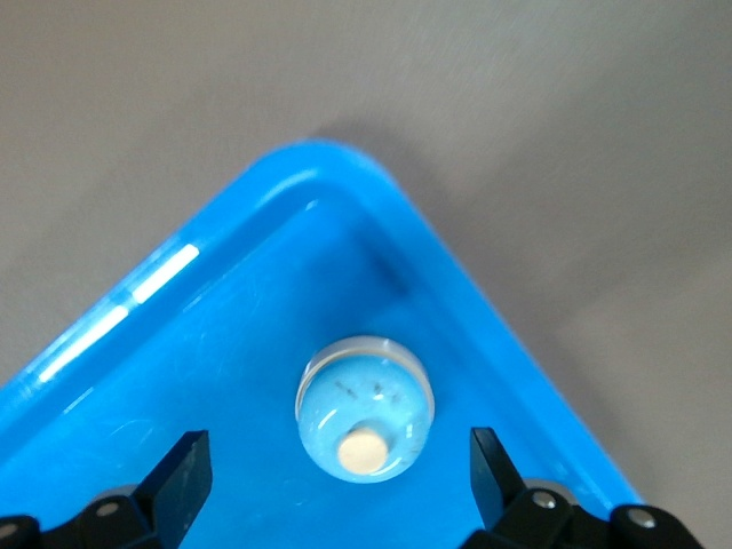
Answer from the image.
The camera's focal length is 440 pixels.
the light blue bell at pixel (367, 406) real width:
0.06m.
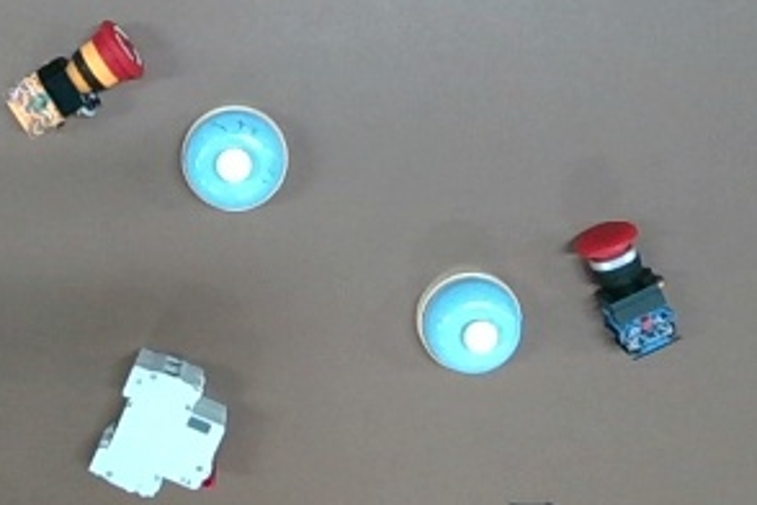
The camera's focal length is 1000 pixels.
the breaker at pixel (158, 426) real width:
0.06m.
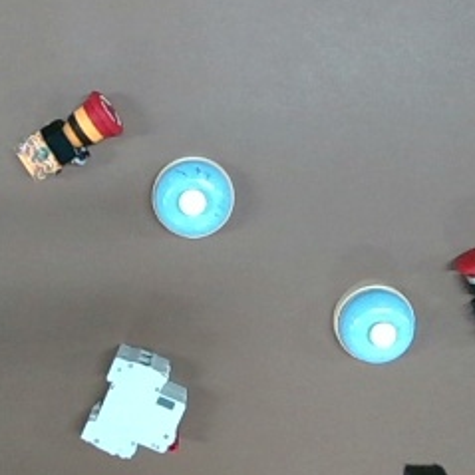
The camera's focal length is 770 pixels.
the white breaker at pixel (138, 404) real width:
0.06m.
